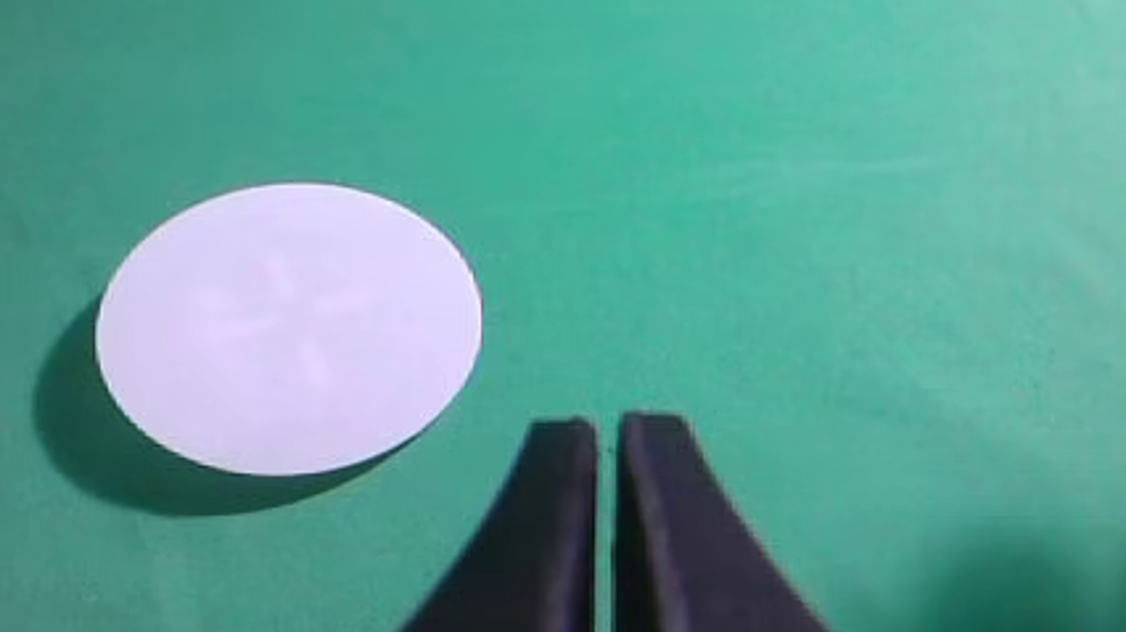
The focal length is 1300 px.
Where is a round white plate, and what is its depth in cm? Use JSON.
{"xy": [292, 326], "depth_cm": 41.0}
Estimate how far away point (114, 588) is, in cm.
35.2
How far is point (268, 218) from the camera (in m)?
0.442
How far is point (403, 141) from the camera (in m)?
0.486
